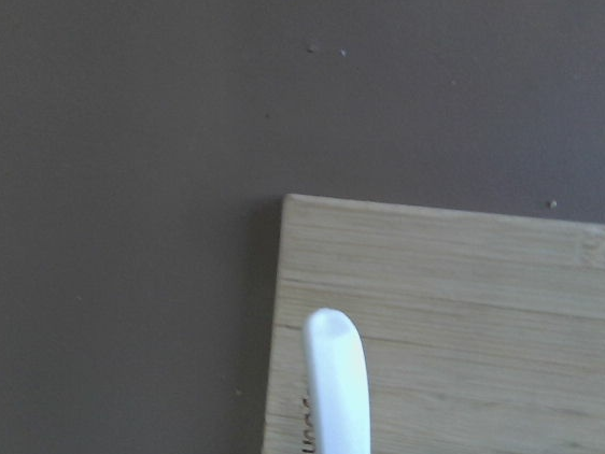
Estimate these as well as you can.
Question: What's the distance to point column 45, row 386 from the camera position?
a. 500 mm b. 279 mm c. 156 mm
Answer: b.

Question: How far is point column 497, row 122 from me, looking through this camera?
a. 474 mm b. 241 mm c. 1828 mm d. 931 mm
Answer: b.

Question: What depth would a depth sensor at the camera report for point column 602, row 33?
a. 233 mm b. 669 mm c. 138 mm d. 395 mm
Answer: a.

Question: What's the depth to point column 102, row 328?
a. 474 mm b. 157 mm c. 823 mm d. 273 mm
Answer: d.

